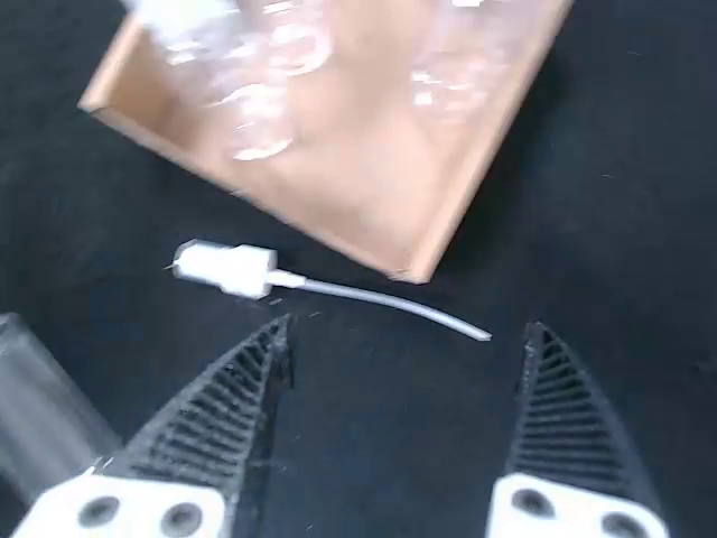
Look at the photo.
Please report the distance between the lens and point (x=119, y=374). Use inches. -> Approx. 10.1 in
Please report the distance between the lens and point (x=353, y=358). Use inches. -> Approx. 10.1 in
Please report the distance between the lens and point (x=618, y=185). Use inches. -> Approx. 10.0 in
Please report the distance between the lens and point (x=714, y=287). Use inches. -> Approx. 9.9 in
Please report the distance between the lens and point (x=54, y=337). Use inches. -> Approx. 10.2 in
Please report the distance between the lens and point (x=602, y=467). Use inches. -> Approx. 3.2 in
